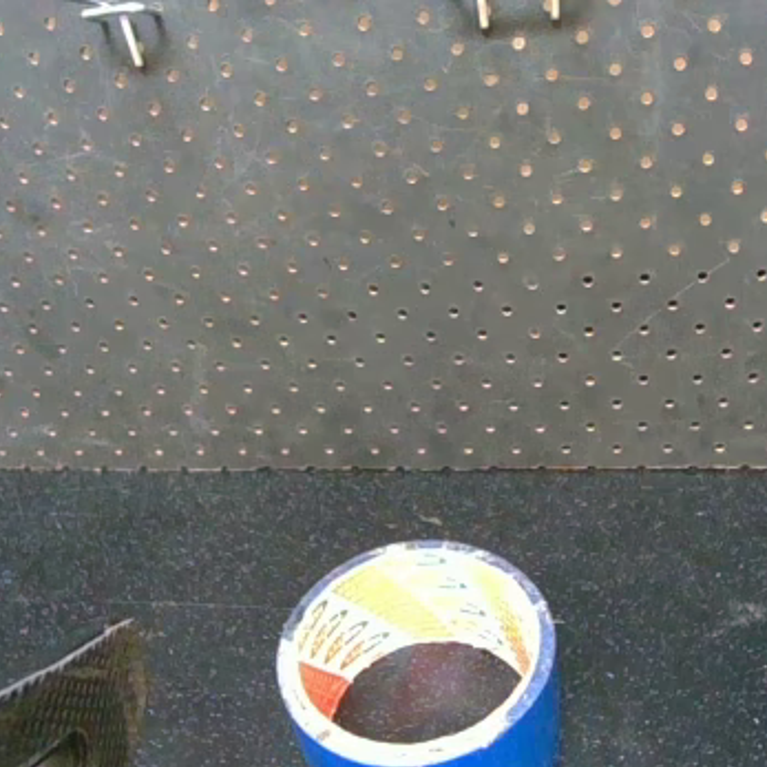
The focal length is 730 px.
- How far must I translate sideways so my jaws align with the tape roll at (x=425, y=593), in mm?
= left by 23
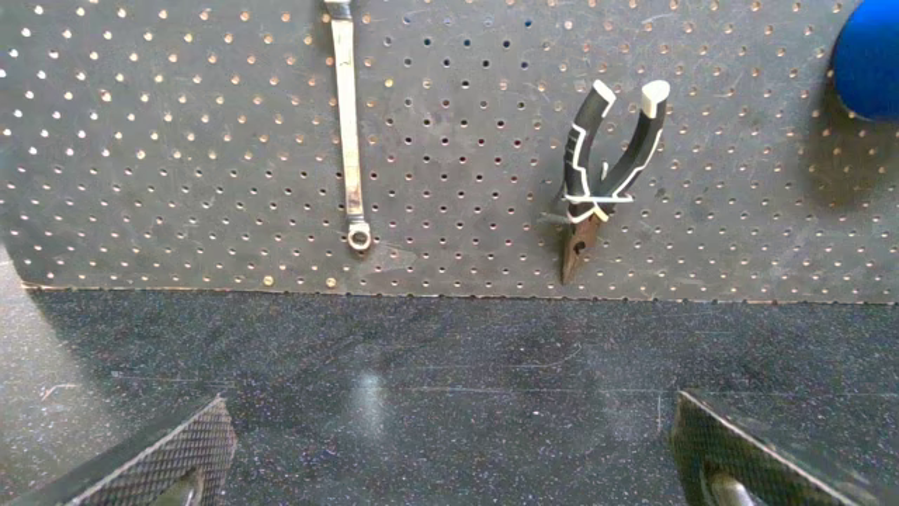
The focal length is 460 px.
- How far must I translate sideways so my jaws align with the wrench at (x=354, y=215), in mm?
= left by 82
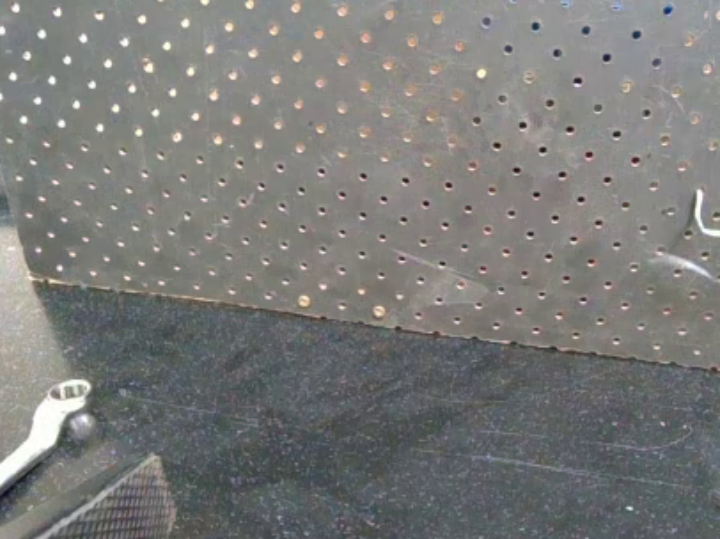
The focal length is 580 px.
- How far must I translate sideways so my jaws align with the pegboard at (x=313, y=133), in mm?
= left by 89
